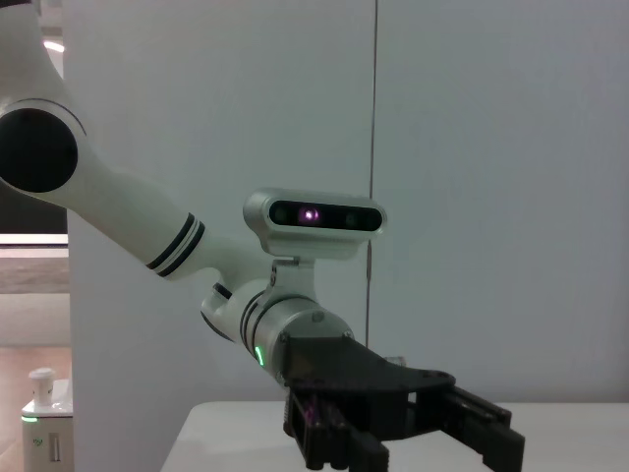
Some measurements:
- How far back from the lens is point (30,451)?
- 204 cm, roughly.
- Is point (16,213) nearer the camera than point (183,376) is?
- No
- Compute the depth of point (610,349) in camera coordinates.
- That's 78 cm.
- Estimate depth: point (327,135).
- Point (327,135) sits about 73 cm away.
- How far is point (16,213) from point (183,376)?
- Straight line: 548 cm.
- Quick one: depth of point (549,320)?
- Around 78 cm.
